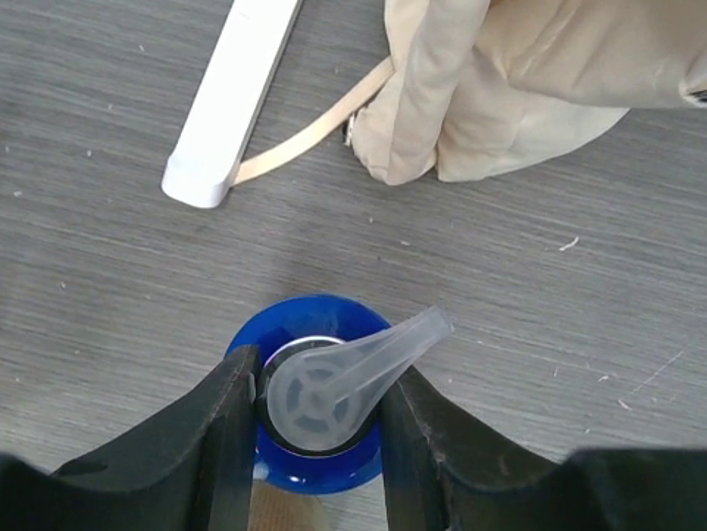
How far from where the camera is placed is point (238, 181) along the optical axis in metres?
0.301

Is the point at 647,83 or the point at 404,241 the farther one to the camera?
the point at 404,241

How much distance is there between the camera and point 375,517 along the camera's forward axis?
28.9 centimetres

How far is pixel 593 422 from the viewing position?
30.3 centimetres

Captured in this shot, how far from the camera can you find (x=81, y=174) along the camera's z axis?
0.975ft

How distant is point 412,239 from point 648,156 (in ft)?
0.451

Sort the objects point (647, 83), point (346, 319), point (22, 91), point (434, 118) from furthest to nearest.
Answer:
point (22, 91), point (434, 118), point (346, 319), point (647, 83)

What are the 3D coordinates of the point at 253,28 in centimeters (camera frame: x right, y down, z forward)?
(-5.0, -11.8, 29.0)

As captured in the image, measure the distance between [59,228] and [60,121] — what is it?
0.057 meters

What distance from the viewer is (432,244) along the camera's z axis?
307 mm

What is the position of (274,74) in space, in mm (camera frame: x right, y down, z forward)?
(-41, -99, 302)

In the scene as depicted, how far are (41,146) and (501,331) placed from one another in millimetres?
260

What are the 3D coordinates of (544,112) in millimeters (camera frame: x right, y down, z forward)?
(67, -54, 209)

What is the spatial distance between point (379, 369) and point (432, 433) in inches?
1.24

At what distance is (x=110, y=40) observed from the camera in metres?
0.307

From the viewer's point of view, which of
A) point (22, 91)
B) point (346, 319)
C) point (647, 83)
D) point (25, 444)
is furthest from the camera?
point (22, 91)

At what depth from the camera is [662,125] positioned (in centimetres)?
32.4

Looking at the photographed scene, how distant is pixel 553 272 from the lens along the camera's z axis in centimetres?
31.1

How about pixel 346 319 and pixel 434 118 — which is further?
pixel 434 118

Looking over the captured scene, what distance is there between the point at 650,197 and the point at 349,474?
0.849 ft

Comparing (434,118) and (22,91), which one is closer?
(434,118)

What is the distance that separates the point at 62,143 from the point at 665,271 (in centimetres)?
32.7

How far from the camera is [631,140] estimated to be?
0.321 m
